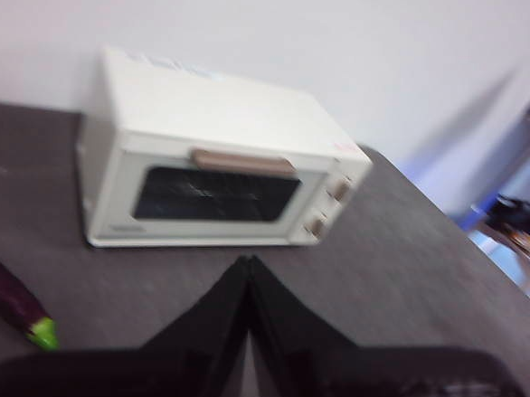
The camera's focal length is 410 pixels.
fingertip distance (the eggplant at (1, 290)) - 15 in
